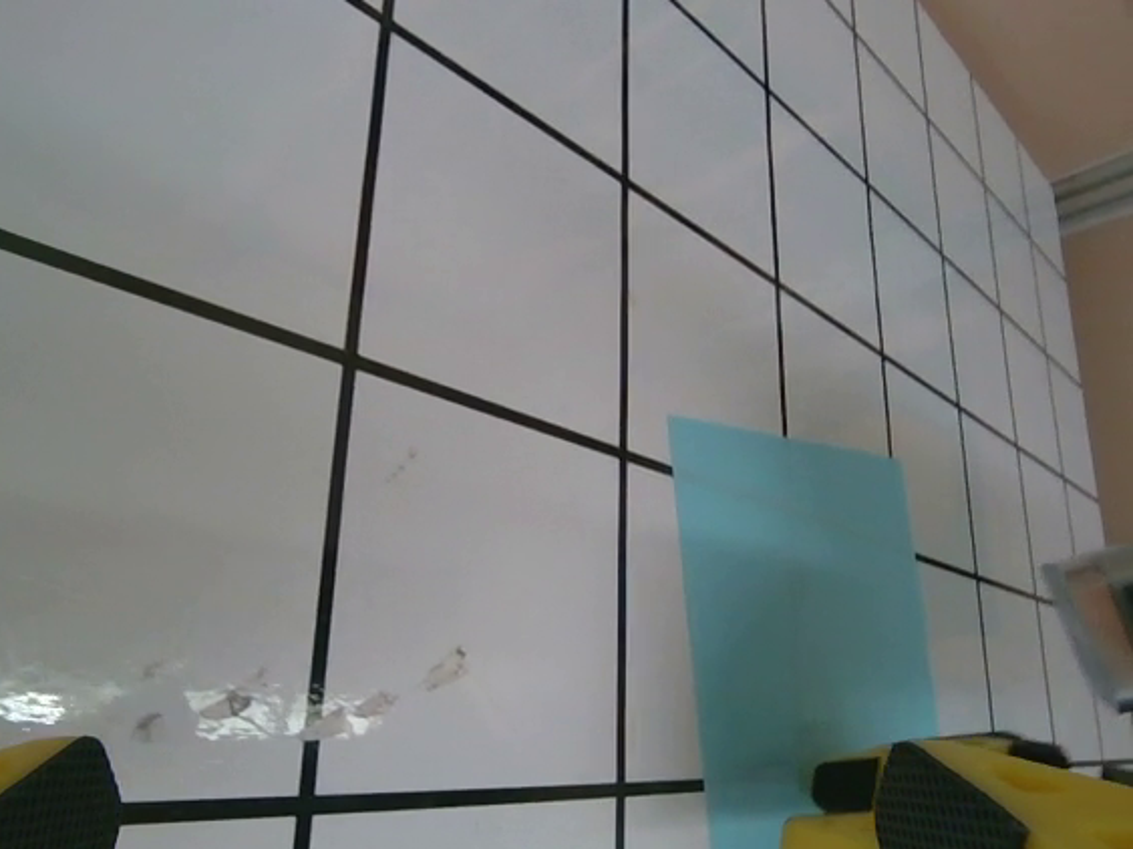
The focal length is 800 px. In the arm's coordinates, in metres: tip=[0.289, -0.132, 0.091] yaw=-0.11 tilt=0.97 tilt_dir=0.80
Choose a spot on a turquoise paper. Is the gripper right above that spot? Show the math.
Turquoise paper: at (803, 598)
Spot straight below the gripper: (209, 743)
Gap right in the image ≈ 0.231 m
Gap up in the image ≈ 0.046 m
Image right, in the arm's axes = (cos(yaw), sin(yaw)) = (cos(-0.11), sin(-0.11)) = (0.994, -0.110)
Image up, in the arm's axes = (-sin(yaw), cos(yaw)) = (0.110, 0.994)
Move = gap right * image right + gap up * image up = 0.231 * (0.994, -0.110) + 0.046 * (0.110, 0.994) = (0.235, 0.020) m
Target = tip + move = (0.289, -0.132) + (0.235, 0.020) = (0.524, -0.112) m
Length of the move = sqrt(0.235^2 + 0.020^2) = 0.236 m
Lined up (within 0.02 m)? 0.236 >= 0.02, so no
